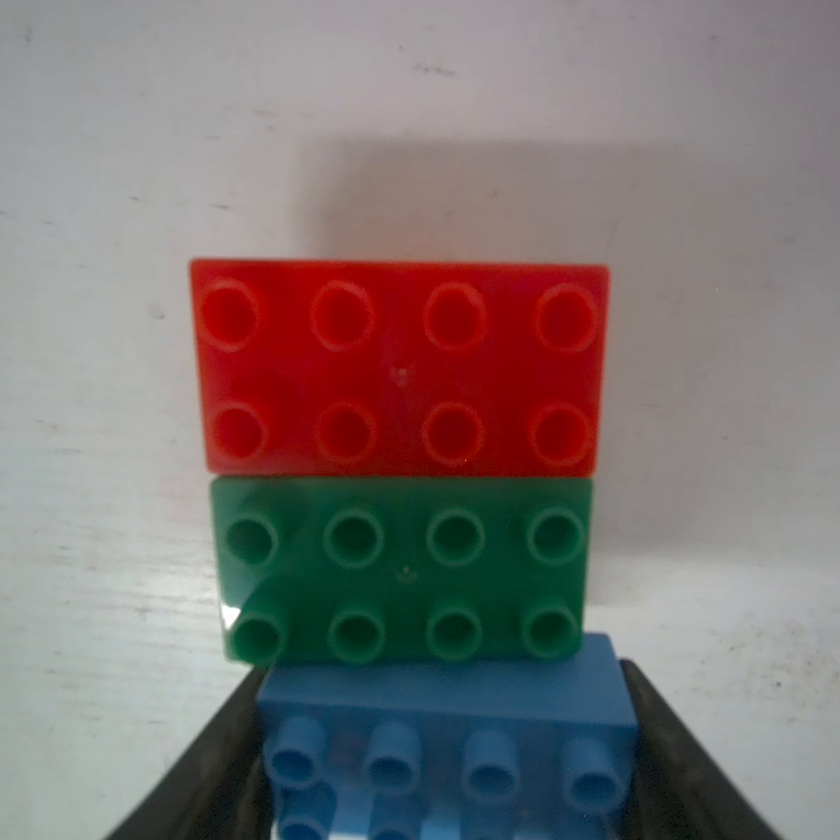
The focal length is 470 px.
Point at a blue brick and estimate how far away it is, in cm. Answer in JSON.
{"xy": [407, 750], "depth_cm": 6.6}
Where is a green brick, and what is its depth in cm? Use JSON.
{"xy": [365, 570], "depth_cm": 7.1}
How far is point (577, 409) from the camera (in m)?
0.067
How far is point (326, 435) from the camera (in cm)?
6.7
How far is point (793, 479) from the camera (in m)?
0.123
